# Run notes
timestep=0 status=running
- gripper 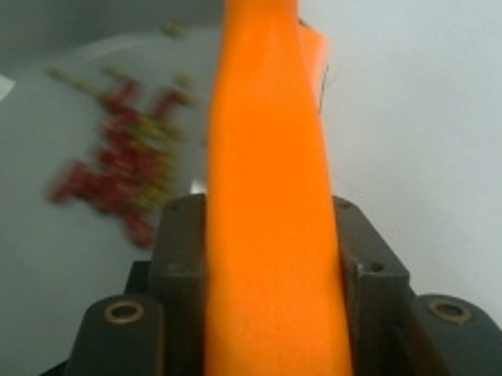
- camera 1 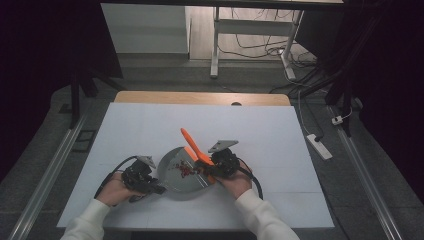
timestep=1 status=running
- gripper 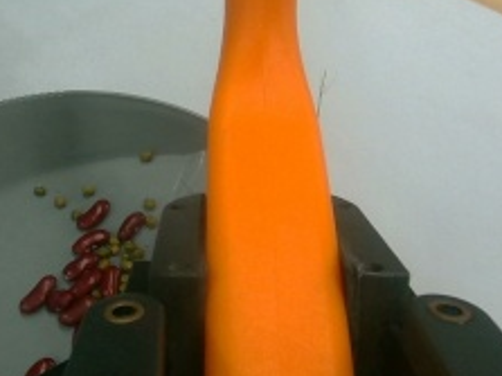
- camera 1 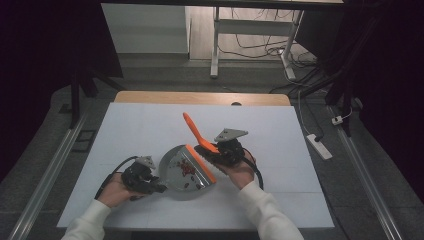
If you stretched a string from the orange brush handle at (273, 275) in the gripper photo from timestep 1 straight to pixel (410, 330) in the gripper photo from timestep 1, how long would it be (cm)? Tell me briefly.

Estimated: 2.2 centimeters.

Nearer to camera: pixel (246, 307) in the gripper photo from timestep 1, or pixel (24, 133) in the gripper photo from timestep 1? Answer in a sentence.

Pixel (246, 307) in the gripper photo from timestep 1 is closer to the camera.

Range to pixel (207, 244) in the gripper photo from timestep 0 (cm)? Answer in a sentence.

Pixel (207, 244) in the gripper photo from timestep 0 sits about 8.6 centimeters away.

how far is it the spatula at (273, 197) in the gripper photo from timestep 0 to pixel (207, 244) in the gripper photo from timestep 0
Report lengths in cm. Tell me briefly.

That's roughly 1.4 centimeters.

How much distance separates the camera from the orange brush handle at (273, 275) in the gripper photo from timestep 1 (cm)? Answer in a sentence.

The camera is 8.1 centimeters from the orange brush handle at (273, 275) in the gripper photo from timestep 1.

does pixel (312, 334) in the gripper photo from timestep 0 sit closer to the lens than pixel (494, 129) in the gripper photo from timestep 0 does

yes

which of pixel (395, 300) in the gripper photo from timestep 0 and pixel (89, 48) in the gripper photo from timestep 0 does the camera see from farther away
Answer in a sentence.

My answer is pixel (89, 48) in the gripper photo from timestep 0.

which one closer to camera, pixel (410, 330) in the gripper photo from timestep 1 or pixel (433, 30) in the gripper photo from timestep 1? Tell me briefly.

Pixel (410, 330) in the gripper photo from timestep 1 is closest.

